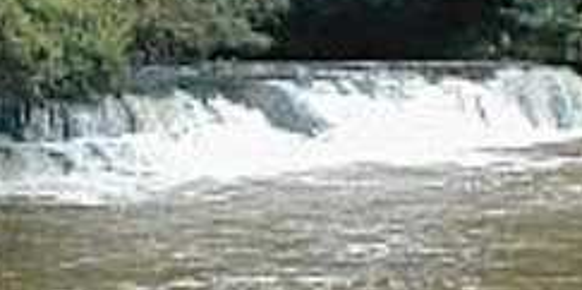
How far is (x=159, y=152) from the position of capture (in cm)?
2202

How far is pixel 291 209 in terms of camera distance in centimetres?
1695

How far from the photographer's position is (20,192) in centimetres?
1837

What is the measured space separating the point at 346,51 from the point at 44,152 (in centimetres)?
1916

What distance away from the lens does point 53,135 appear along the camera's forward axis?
70.5ft

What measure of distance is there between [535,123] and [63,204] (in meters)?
13.6

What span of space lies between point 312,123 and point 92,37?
24.8ft

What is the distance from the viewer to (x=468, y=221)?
52.5ft

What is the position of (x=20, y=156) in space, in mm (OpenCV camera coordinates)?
(-2755, 122, 20298)

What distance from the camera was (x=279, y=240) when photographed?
14609mm

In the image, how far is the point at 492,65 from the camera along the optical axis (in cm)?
3075

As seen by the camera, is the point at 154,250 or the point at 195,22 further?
the point at 195,22

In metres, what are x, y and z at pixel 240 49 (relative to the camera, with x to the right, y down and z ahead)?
(-0.85, -1.62, 33.86)

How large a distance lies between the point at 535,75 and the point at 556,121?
77cm

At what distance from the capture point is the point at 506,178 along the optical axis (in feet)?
67.1

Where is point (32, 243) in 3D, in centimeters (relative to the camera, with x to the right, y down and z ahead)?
(-185, 70, 1426)

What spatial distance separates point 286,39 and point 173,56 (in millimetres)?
9976

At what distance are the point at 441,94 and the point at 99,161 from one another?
8139 millimetres

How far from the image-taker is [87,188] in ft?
62.4
